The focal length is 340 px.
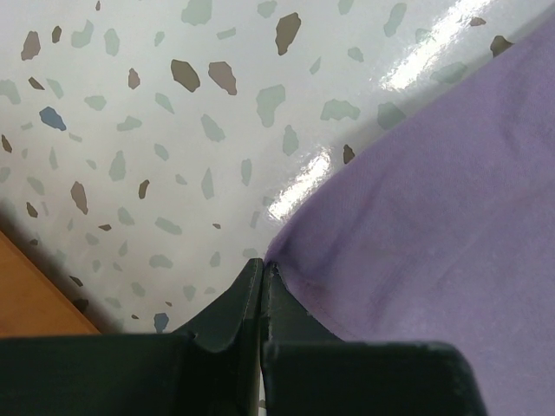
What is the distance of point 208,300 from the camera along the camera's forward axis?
0.727ft

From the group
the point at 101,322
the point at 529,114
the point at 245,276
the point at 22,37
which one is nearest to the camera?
the point at 245,276

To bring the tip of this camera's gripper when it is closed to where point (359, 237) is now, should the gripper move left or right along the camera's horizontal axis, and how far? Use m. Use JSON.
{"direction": "right", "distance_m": 0.048}

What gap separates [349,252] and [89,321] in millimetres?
191

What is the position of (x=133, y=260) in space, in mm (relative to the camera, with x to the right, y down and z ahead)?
(-103, 34, 231)

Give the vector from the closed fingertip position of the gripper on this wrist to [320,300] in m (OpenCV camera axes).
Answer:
(0.029, 0.026, 0.044)

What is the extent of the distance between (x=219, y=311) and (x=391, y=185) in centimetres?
10.9

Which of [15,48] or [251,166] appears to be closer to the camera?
[251,166]

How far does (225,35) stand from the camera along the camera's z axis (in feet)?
0.568

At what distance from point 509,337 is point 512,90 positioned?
12.2 cm

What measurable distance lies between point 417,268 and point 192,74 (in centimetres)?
15.8

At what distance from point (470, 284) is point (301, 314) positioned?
0.406ft

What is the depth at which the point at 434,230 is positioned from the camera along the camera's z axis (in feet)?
0.542

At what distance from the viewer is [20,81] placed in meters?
0.218

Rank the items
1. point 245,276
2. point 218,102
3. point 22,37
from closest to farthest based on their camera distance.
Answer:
point 245,276
point 218,102
point 22,37

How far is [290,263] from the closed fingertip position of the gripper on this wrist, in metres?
0.039

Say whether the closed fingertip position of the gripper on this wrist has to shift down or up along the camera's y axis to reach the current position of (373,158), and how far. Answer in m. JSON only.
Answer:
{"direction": "up", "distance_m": 0.050}

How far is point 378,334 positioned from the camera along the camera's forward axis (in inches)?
7.53

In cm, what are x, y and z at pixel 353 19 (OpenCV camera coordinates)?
(3.2, -8.8, 15.5)

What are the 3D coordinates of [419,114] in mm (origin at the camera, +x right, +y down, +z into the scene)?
(62, -44, 153)

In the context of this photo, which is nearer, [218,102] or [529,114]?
[529,114]

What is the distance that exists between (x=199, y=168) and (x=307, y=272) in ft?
0.282

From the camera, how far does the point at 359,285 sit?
184 millimetres

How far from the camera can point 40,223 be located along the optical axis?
0.810 ft

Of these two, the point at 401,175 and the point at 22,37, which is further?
the point at 22,37

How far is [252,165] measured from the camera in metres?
0.188

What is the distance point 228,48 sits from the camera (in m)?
0.174
